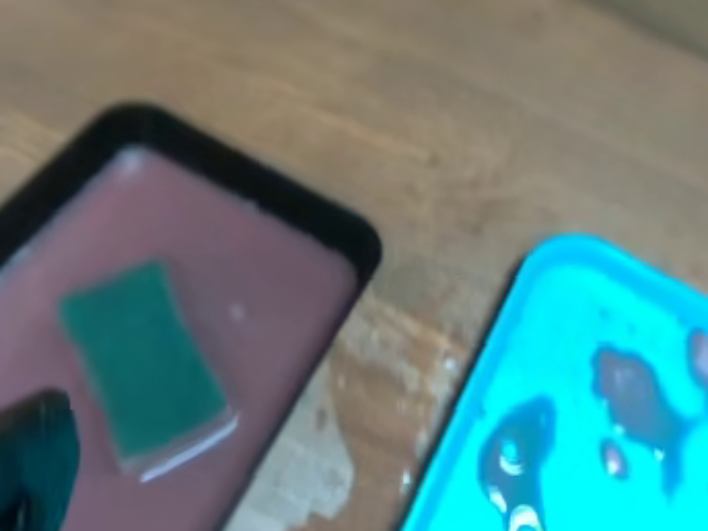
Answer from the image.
1. How long is the green sponge @ <145, 363>, as best you can tell? Tell me briefly.
close to 9.3 centimeters
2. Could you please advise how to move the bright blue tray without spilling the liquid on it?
Keep it level and move slowly.
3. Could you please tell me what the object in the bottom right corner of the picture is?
It is a bright blue tray with puddles of liquid on it.
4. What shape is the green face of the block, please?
Roughly rectangular.
